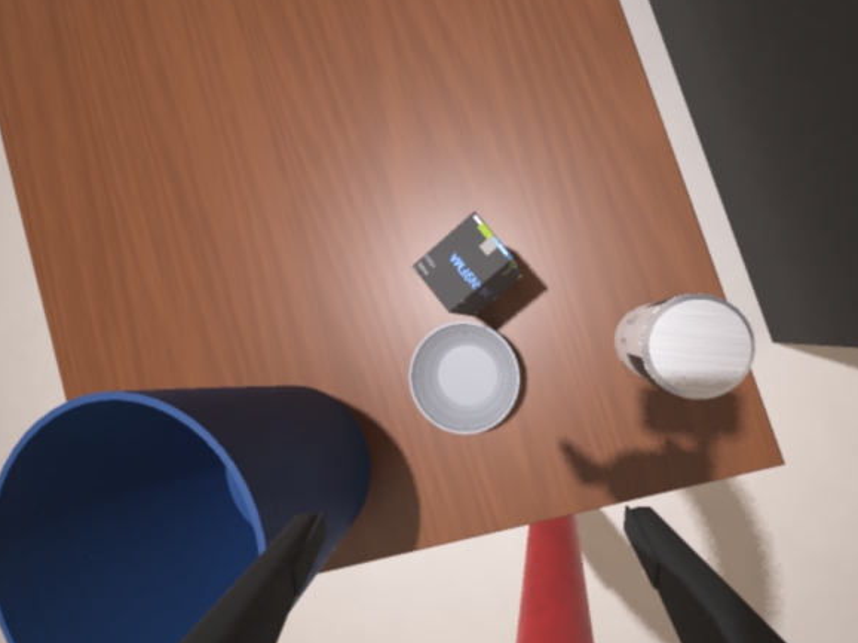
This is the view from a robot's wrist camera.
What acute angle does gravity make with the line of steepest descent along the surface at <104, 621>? Around 6°.
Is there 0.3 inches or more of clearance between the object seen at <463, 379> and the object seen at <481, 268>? No.
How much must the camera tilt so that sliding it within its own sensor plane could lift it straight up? Around 74°.
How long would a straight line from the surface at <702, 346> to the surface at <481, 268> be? Around 6.0 inches.
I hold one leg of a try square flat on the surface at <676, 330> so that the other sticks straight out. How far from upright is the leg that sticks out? Around 0°.
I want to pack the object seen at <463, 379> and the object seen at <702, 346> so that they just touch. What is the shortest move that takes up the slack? Around 3.4 inches.
